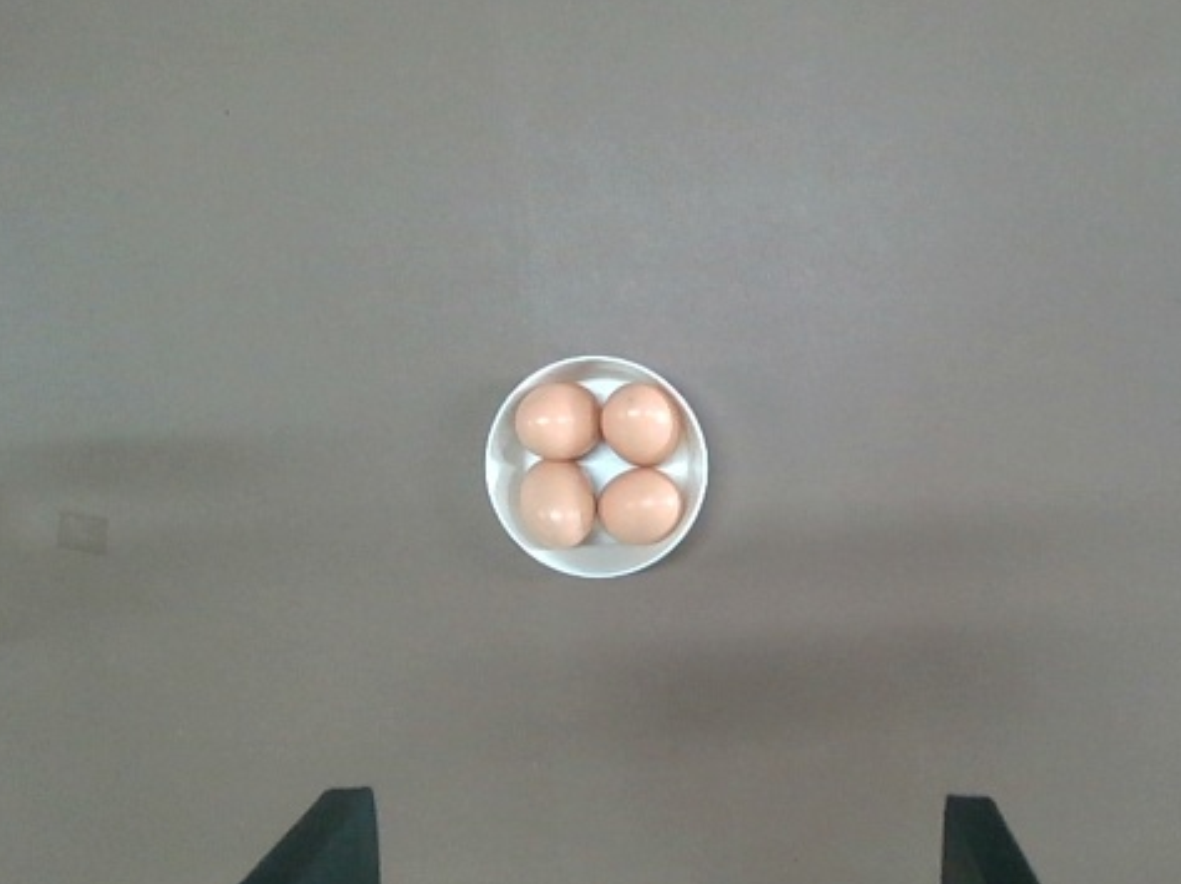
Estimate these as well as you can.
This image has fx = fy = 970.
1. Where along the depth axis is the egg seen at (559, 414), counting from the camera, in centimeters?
50.7 cm
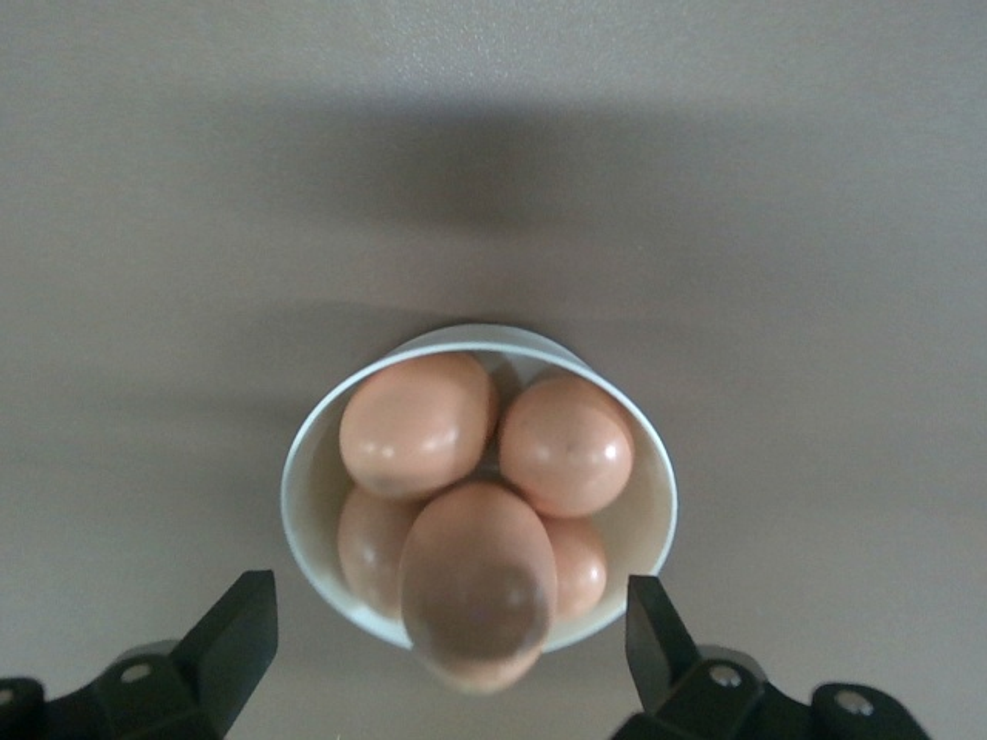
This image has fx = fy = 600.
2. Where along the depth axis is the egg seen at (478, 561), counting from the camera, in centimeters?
15.2 cm
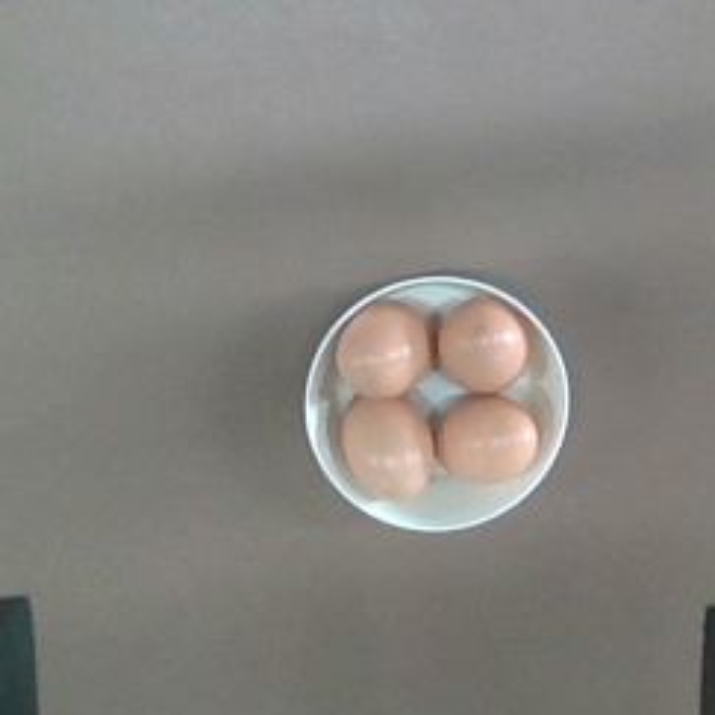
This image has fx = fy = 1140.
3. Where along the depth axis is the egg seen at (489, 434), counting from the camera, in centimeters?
51.8 cm
